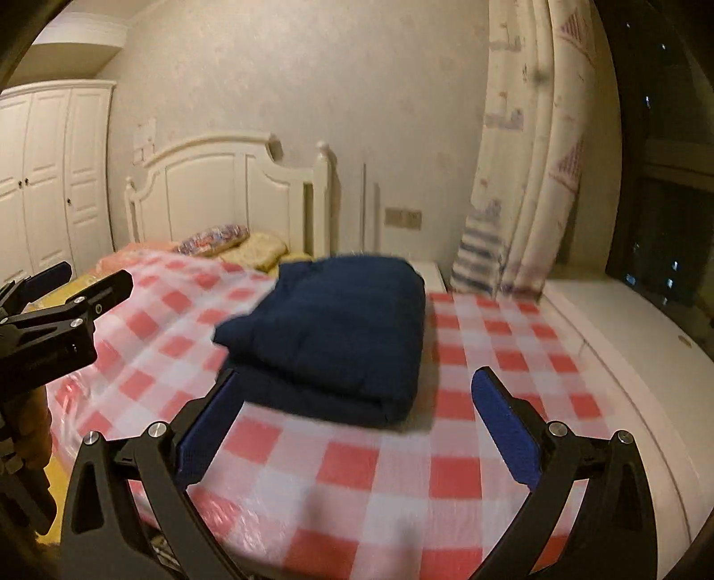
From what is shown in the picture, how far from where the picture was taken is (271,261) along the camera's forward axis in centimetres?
119.0

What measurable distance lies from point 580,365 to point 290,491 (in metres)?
0.505

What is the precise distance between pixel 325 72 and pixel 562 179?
116.6 centimetres

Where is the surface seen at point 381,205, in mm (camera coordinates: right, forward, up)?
(105, 1250, 420)

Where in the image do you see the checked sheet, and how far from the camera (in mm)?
[393,464], 249 mm

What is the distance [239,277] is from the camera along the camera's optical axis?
26.55 inches

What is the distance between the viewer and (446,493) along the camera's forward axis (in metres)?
0.213

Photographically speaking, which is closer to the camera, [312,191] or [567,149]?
[567,149]

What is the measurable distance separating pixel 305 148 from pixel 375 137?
0.340 meters

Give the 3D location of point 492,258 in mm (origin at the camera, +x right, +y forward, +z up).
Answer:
(482, 913, 133)

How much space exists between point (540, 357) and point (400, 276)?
0.968ft

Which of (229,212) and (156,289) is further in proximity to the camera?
(229,212)

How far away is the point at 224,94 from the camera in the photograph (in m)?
1.098

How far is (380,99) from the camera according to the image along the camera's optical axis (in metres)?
1.043

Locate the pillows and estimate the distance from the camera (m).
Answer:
(250,246), 1.170 m

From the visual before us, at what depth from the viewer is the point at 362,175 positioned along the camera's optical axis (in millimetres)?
1203

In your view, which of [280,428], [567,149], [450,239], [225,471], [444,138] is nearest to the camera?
[225,471]

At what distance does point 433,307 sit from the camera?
1.878 ft

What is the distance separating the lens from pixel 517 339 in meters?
0.463
